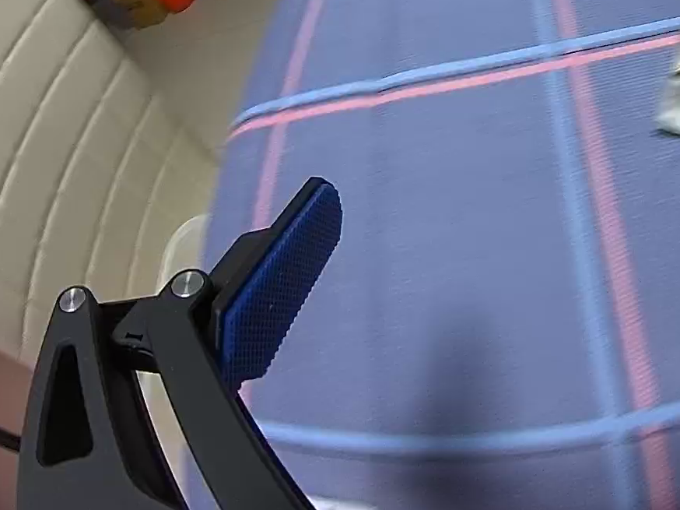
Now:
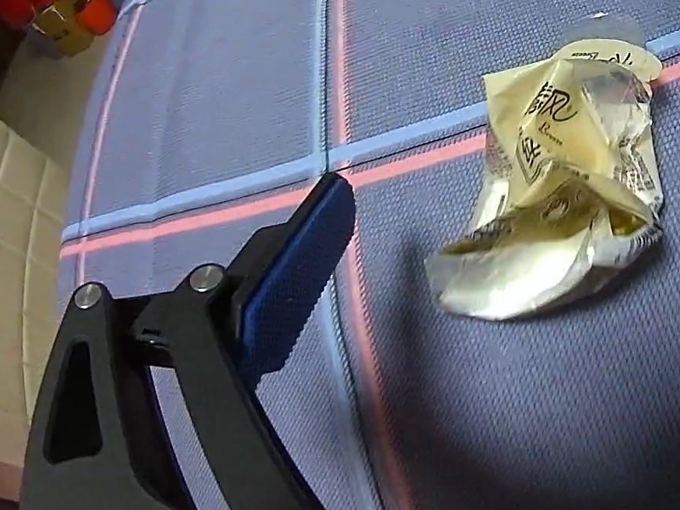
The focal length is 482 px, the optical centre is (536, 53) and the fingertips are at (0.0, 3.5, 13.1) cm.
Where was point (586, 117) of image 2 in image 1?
out of view
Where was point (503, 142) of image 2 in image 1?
out of view
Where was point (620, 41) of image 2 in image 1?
out of view
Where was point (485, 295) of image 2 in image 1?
out of view
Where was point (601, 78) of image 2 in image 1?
out of view
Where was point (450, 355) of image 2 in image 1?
[660, 157]
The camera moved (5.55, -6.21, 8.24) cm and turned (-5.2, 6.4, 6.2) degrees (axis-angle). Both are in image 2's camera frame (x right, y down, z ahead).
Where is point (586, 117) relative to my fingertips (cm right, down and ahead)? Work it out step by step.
In image 1: out of view, so can't triangulate
Estimated depth ≈ 12.5 cm
Right of the camera = (x - centre x) * depth / focal length = (586 - 536) * 12.5 / 482 = 1.3 cm
Down from the camera = (y - centre y) * depth / focal length = (117 - 53) * 12.5 / 482 = 1.7 cm
Offset = (right, down, depth) - fingertips = (1.3, 1.7, 12.5) - (0.0, 3.5, 13.1) = (1.3, -1.8, -0.6) cm
Between the fingers? no
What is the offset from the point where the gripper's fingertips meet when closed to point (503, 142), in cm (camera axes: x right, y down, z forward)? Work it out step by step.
In image 1: out of view, so can't triangulate
Estimated depth ≈ 12.3 cm
Right of the camera = (x - centre x) * depth / focal length = (503 - 536) * 12.3 / 482 = -0.8 cm
Down from the camera = (y - centre y) * depth / focal length = (142 - 53) * 12.3 / 482 = 2.3 cm
Offset = (right, down, depth) - fingertips = (-0.8, 2.3, 12.3) - (0.0, 3.5, 13.1) = (-0.8, -1.2, -0.8) cm
Between the fingers? maybe
